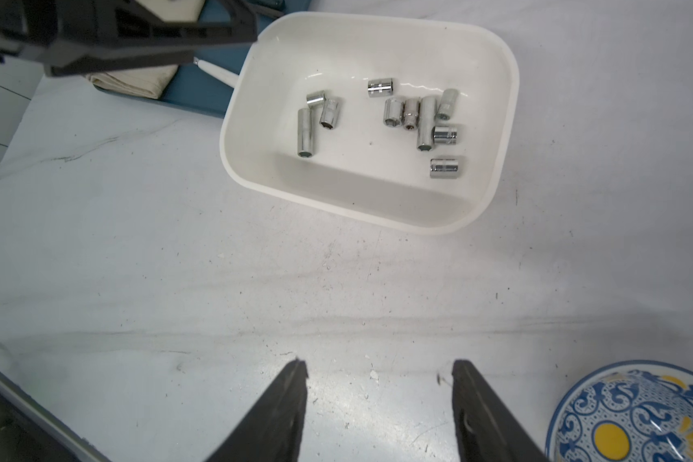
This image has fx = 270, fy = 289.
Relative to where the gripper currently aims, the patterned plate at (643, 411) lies 0.188 m right and 0.115 m down.
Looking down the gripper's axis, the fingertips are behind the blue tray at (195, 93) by 0.321 m.
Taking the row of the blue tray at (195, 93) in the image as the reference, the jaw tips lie below it.
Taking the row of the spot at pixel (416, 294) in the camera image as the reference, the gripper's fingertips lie below it.
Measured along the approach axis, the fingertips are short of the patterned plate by 0.057 m.
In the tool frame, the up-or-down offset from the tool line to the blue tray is 0.067 m up.
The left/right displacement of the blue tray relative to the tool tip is 0.243 m left.
